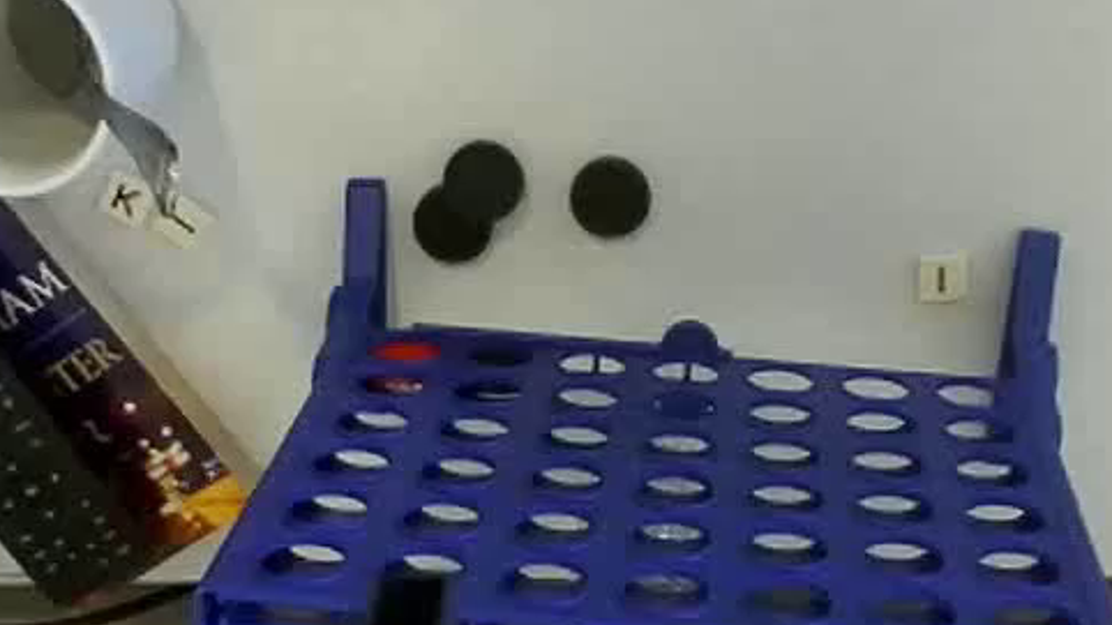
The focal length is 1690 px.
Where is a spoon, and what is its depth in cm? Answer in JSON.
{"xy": [107, 109], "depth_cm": 55.4}
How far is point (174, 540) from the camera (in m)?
0.713
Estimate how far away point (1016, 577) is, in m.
0.506
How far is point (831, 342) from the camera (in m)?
0.685
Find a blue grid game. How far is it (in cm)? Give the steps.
Location: (684, 506)
Edge pixels: (299, 416), (1069, 474)
Apparent size = √((1069 - 299)² + (474 - 416)²) = 772 px
Real size ≈ 25.8 cm
Depth = focal length × real size / apparent size = 1690 × 25.8 / 772 = 56.5 cm
